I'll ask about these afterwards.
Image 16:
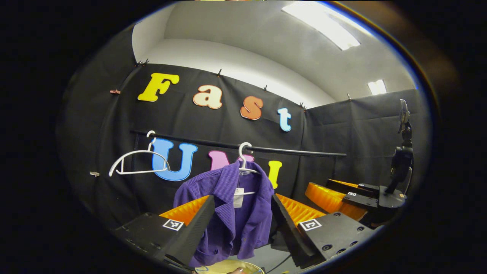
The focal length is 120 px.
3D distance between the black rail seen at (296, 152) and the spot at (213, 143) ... 0.28 meters.
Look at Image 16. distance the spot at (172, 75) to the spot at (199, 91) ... 0.33 meters.
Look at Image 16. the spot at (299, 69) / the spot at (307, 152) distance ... 2.34 meters.
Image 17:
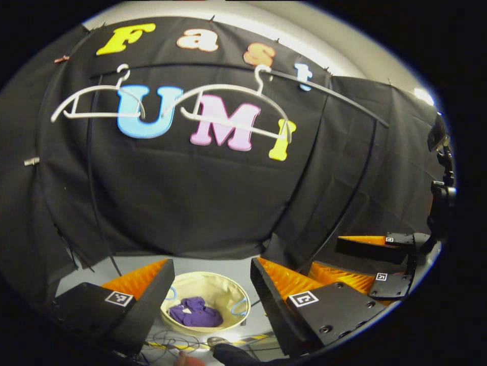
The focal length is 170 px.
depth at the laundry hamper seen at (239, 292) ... 0.49 meters.
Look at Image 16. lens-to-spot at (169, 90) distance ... 0.76 meters.
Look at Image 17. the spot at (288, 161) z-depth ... 1.09 meters.
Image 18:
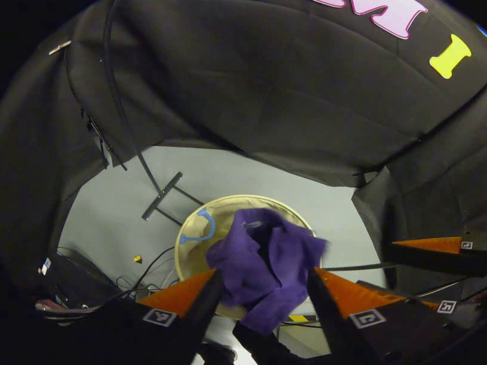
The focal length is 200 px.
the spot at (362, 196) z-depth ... 1.02 meters.
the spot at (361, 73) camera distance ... 0.45 meters.
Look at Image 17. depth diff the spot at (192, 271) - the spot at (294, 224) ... -0.24 meters.
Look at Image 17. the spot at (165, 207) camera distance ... 0.84 meters.
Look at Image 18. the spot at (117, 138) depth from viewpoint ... 0.83 meters.
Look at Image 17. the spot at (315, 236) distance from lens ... 1.08 meters.
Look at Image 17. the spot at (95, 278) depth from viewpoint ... 0.58 meters.
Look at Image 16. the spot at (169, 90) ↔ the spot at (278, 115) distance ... 1.02 meters.
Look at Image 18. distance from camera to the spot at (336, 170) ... 1.02 meters.
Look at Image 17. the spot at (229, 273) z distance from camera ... 1.08 meters.
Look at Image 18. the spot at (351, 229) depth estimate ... 0.91 meters.
